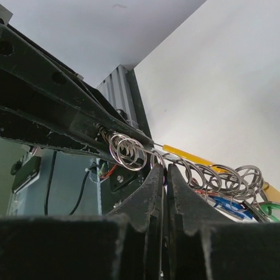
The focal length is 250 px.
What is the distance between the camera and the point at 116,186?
1.689 ft

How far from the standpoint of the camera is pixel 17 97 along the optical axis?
167mm

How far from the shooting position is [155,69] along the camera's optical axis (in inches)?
24.49

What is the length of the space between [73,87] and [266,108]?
0.298 meters

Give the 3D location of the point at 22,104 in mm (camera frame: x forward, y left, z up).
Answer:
(169, 74, 23)

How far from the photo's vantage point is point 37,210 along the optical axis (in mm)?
725

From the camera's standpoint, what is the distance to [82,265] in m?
0.031

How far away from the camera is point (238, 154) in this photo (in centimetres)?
35.6

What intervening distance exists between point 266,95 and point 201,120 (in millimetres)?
118

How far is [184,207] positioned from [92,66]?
732 millimetres

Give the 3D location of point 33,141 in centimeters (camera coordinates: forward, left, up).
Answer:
(16.8, 6.7, -0.1)

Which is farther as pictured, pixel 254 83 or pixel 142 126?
pixel 142 126

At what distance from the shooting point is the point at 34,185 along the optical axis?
82.0 centimetres

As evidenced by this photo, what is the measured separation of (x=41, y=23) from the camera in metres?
0.656

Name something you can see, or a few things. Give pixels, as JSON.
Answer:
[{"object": "chain", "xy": [193, 169]}]

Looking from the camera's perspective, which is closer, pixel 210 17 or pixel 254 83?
pixel 254 83

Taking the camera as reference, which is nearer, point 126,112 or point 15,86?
point 15,86

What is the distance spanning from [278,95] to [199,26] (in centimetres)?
30.4
